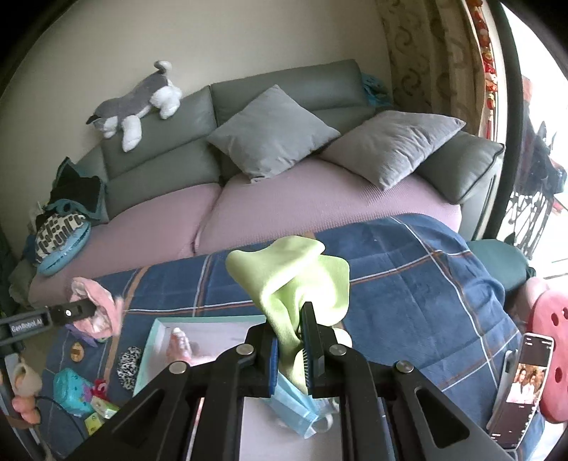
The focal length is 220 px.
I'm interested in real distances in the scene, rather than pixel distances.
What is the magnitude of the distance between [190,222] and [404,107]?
137.7 centimetres

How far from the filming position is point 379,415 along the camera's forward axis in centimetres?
4.2

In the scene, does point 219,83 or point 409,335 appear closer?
point 409,335

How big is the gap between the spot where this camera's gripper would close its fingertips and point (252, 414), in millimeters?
196

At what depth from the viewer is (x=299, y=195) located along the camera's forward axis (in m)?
0.602

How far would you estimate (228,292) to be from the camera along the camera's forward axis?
38.1 centimetres

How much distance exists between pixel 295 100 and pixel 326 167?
0.438 m

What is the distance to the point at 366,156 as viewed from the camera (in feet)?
1.837

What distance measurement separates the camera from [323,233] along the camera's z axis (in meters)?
0.465

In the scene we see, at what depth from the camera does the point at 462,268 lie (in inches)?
11.23

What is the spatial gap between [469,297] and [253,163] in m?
0.740

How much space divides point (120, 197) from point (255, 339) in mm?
1290

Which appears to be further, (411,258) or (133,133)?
(133,133)

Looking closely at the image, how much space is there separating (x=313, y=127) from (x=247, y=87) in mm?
446

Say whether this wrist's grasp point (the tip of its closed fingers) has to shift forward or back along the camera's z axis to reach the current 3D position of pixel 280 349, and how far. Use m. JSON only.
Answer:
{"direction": "back", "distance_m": 0.035}

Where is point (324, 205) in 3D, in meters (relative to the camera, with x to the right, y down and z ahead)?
(0.093, -0.113, 0.546)

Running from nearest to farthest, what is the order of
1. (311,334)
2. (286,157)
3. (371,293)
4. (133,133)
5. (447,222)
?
(311,334)
(371,293)
(447,222)
(286,157)
(133,133)

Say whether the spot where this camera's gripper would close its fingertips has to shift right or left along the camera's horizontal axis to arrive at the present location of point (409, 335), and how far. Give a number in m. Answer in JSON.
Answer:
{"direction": "right", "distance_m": 0.165}

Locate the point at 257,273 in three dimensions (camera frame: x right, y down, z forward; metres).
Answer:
(-0.015, 0.012, 0.110)

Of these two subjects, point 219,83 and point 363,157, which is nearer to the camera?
point 363,157

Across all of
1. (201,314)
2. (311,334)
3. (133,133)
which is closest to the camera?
(311,334)

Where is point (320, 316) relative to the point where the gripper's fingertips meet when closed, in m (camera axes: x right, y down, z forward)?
(0.019, 0.005, 0.002)

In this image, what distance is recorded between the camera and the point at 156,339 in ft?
0.988

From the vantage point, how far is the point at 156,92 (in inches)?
29.36

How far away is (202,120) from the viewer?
2.945 ft

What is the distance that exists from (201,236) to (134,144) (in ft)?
2.630

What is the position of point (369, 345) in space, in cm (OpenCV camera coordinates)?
(10.8, 12.8, 25.7)
